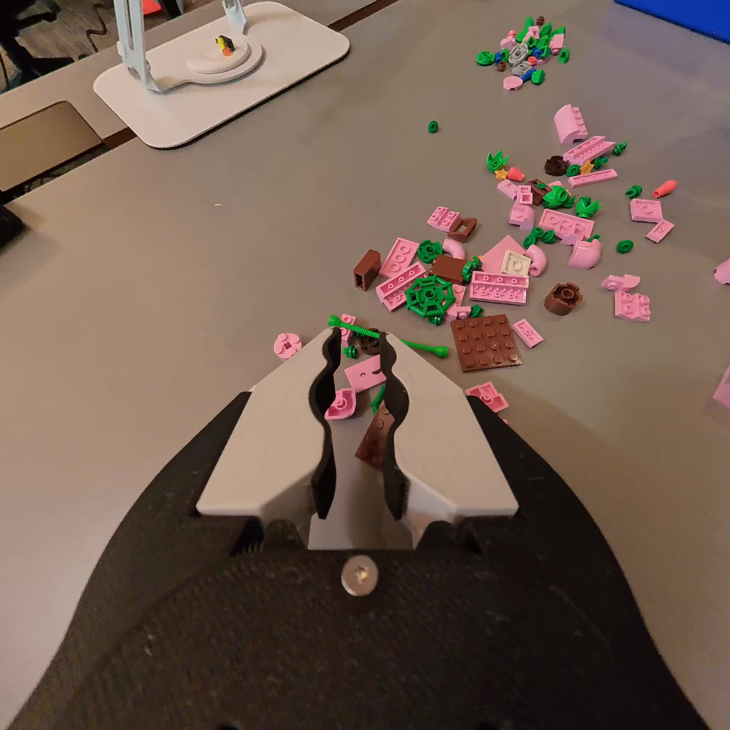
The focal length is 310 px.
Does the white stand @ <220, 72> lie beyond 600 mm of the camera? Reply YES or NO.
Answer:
NO
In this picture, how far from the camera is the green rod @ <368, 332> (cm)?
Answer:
17.3 cm
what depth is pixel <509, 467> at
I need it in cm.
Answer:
7.3 cm
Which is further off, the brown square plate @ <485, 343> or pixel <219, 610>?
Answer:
the brown square plate @ <485, 343>
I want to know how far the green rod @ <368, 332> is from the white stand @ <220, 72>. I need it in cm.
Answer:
31.8 cm
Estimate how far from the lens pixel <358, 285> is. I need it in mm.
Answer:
198 mm
